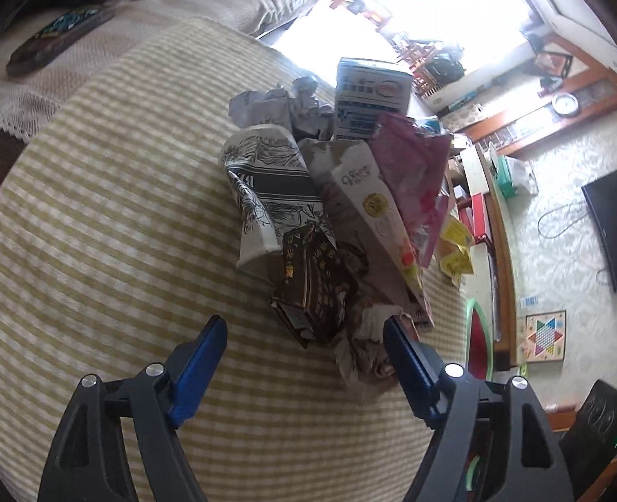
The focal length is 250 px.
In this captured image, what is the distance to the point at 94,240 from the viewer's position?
0.101 metres

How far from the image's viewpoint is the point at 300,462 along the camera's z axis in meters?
0.131

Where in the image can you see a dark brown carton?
(314, 282)

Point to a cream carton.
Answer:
(371, 200)

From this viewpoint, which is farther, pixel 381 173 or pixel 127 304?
pixel 381 173

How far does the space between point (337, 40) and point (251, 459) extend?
2.415 m

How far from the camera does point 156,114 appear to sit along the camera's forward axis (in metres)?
0.140

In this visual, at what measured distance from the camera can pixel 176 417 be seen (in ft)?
0.176

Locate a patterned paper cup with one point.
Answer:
[265, 193]

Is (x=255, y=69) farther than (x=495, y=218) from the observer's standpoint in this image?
No

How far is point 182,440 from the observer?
0.320ft

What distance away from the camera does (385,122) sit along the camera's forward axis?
139 mm

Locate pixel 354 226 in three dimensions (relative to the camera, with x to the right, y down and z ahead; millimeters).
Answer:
(28, -15, 150)

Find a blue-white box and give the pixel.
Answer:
(371,98)

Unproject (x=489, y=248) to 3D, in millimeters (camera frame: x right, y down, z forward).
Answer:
(1047, -22, 1186)

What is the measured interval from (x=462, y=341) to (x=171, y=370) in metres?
0.369

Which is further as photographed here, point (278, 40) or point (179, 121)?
point (278, 40)

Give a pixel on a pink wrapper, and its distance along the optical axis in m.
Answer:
(412, 172), 0.144 m

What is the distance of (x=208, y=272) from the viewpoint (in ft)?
0.455

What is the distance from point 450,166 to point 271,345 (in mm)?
1976

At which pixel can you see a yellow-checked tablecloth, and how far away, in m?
[101, 234], 0.105 m

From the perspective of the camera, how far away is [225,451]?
0.108 metres

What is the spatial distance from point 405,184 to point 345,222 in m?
0.048
